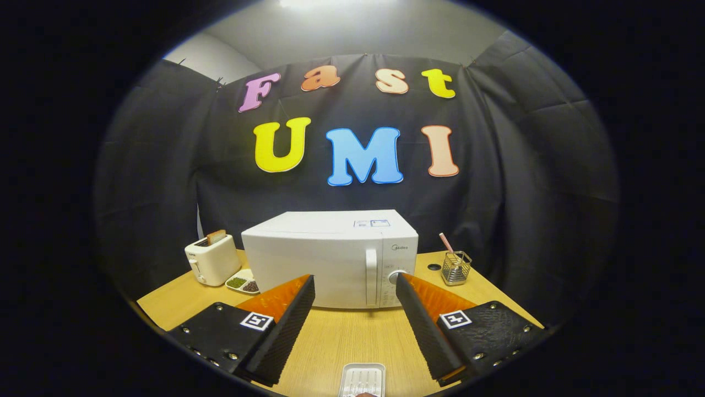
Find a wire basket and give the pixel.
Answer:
[456,267]

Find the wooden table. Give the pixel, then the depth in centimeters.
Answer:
(341, 336), 29.2 centimeters

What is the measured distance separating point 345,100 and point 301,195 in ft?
1.967

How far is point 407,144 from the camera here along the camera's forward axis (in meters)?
0.785

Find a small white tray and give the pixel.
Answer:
(362, 379)

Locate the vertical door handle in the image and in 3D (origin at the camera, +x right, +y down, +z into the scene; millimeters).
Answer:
(371, 275), at (28, 163, 341)

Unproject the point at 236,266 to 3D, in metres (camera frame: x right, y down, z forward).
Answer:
(-0.485, 0.280, 0.566)

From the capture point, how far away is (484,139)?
69.6 cm

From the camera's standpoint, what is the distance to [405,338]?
0.274 metres

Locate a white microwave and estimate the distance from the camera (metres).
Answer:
(330, 259), 0.348 metres

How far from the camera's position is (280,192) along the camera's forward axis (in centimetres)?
81.9

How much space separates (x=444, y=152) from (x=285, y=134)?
797mm

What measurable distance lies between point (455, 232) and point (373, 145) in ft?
2.051

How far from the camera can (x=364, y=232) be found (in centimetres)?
35.9

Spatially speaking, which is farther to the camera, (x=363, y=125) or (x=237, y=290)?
(x=363, y=125)

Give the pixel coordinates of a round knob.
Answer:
(394, 275)

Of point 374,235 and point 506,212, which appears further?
point 506,212

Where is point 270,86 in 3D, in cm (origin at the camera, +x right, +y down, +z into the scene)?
(-53.8, -83.9, 77.3)

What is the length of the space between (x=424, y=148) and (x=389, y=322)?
808mm

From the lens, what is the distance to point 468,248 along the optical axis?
75.7 cm

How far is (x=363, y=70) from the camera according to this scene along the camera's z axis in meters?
0.755

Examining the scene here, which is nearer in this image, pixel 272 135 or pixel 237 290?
pixel 237 290

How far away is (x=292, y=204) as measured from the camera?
32.42 inches
